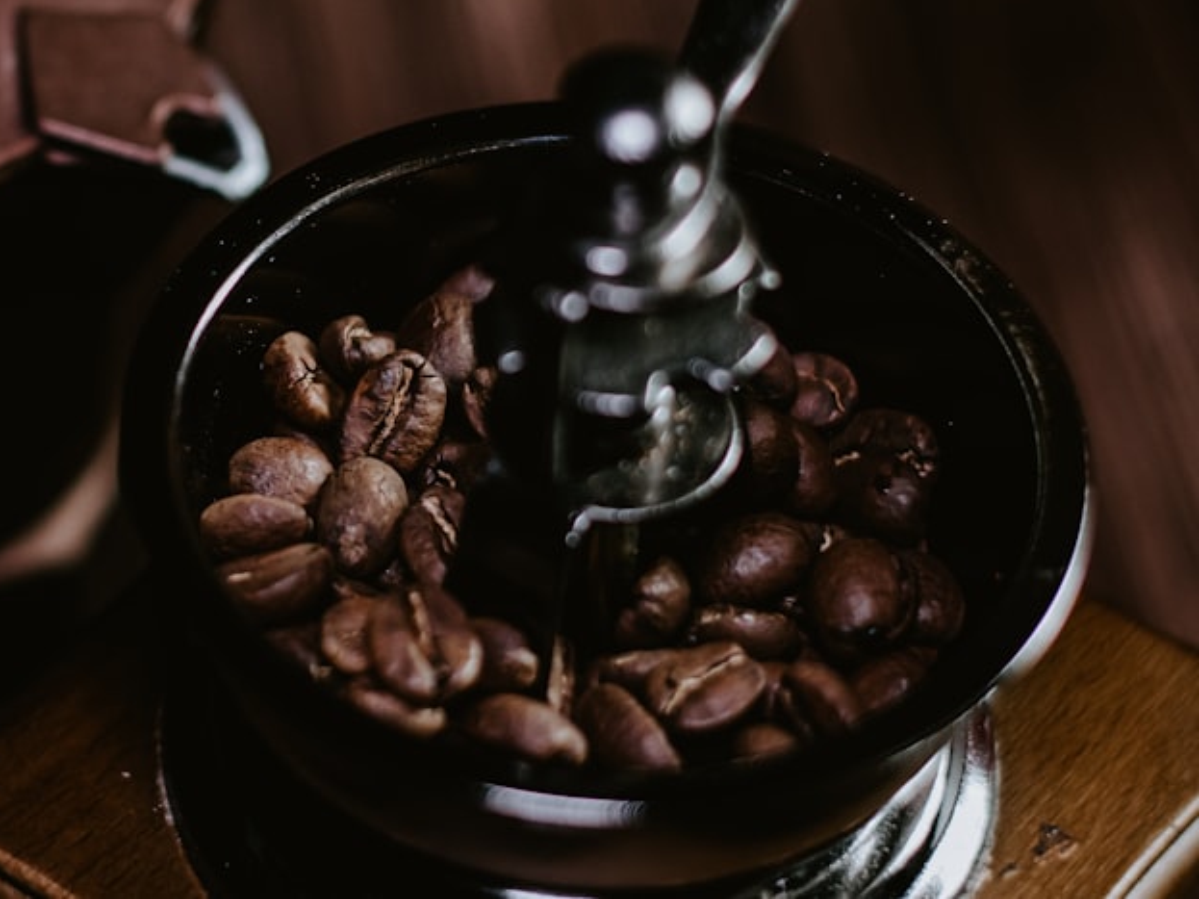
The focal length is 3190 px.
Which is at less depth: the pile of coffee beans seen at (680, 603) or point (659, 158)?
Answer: point (659, 158)
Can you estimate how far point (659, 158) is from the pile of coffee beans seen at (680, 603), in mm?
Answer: about 61 mm
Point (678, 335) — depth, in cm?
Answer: about 27.8 cm
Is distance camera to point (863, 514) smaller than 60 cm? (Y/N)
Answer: Y
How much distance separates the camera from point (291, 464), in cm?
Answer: about 31.3 cm
